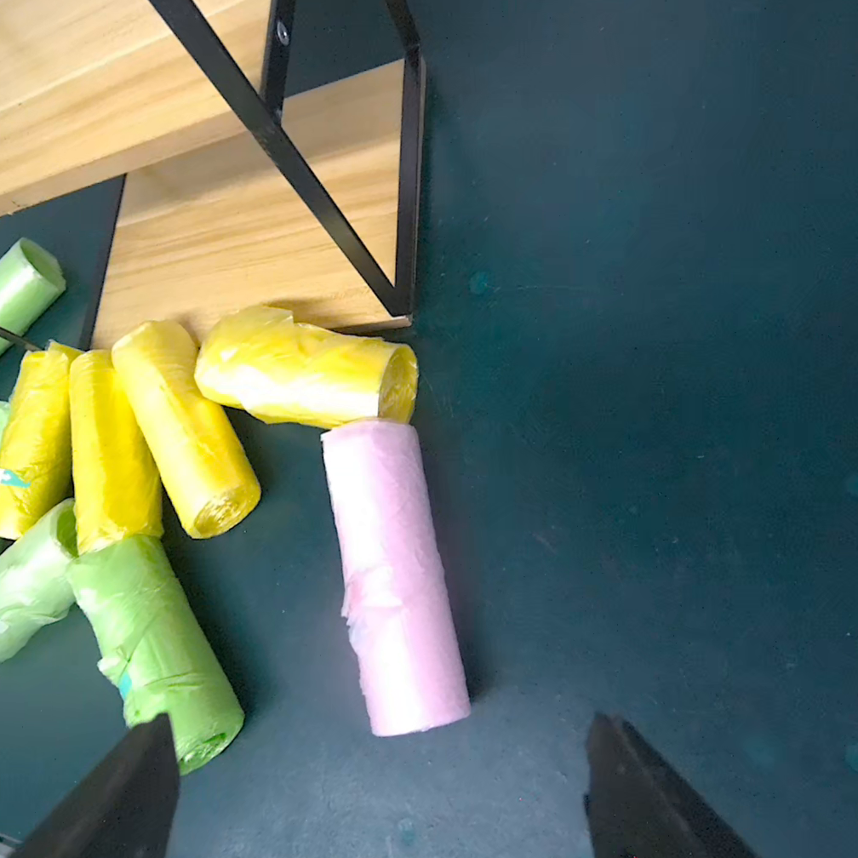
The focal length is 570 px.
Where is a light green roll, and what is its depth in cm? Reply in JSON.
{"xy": [161, 666], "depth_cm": 31.4}
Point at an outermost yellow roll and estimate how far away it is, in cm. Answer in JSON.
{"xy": [212, 486], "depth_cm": 34.2}
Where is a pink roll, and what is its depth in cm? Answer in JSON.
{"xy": [399, 617], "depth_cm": 26.7}
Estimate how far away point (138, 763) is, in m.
0.082
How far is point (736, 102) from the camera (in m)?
0.315
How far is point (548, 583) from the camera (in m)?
0.289
